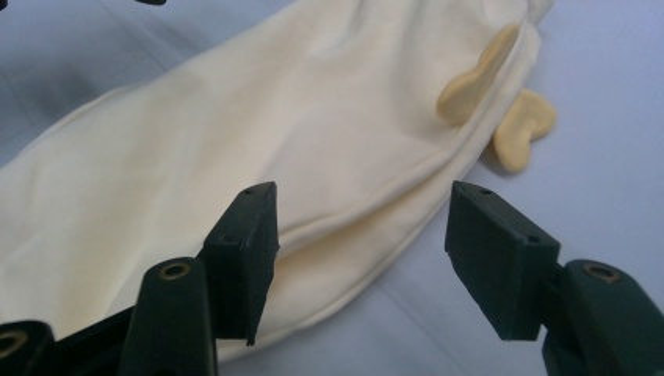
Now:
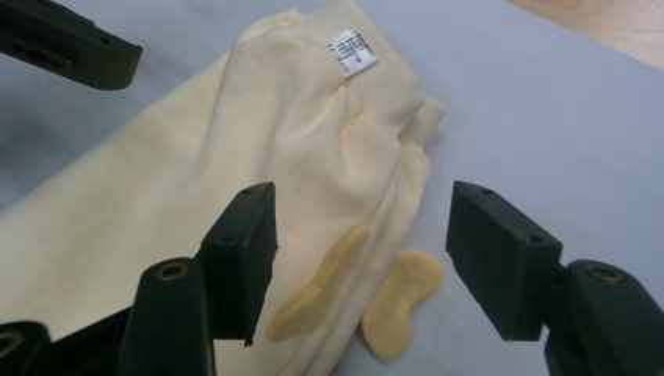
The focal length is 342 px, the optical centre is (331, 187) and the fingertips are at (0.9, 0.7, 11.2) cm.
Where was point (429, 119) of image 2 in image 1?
[542, 4]
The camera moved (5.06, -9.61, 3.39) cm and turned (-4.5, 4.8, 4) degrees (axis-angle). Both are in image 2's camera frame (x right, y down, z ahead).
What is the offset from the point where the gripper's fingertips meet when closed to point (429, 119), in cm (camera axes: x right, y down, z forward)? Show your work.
Match in image 1: (542, 4)
Lens distortion: small
Corrected for the turn = (542, 4) rotated by (4.5, -4.8, -4) degrees = (499, -36)
Shift in y = -36 - 119 = -155 px
Pixels from centre = -36 - 187 = -223 px
Depth = (focal length * move down - pixels from centre * move ahead) / shift = (342 * (-9.61) - (-223) * 3.39) / (-155) = (-3286.62 - (-755.97)) / (-155) = -2530.65 / (-155) = 16.3 cm
Right of the camera = (x - centre x) * depth / focal length = (429 - 331) * 16.3 / 342 = 4.7 cm
Down from the camera = (y - centre y) * depth / focal length = (119 - 187) * 16.3 / 342 = -3.2 cm
Offset = (right, down, depth) - fingertips = (4.7, -3.2, 16.3) - (0.9, 0.7, 11.2) = (3.8, -3.9, 5.1) cm
Would the fingertips close on that exact spot? no
